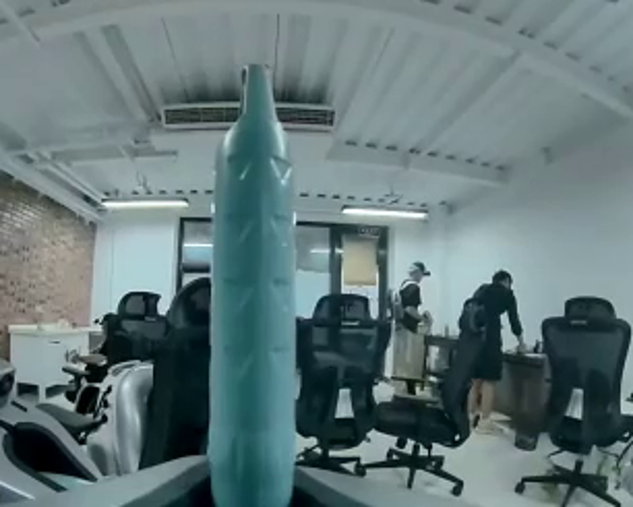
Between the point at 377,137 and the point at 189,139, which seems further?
the point at 377,137

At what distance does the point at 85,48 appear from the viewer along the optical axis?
1.662m

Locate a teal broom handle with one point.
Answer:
(251, 299)

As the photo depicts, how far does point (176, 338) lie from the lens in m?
0.675

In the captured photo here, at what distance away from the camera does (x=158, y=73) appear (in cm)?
211.3

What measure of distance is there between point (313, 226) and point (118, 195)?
3.043 meters

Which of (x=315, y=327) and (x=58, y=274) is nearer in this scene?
(x=315, y=327)

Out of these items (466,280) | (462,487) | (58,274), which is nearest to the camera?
(462,487)

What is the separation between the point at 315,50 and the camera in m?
2.115

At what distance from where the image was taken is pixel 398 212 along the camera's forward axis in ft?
13.837

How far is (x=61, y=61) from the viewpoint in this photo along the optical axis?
65.99 inches

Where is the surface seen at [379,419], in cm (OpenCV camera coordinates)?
(39.7, 94.4, 166.4)

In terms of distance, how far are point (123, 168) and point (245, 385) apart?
4.282 m

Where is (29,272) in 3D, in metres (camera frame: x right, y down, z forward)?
(-3.192, 0.088, 2.622)

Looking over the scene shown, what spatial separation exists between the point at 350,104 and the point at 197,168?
2051 mm

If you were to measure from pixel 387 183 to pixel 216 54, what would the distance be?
2.777 meters

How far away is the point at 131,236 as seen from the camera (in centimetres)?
433.1

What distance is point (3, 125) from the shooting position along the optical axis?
6.701ft
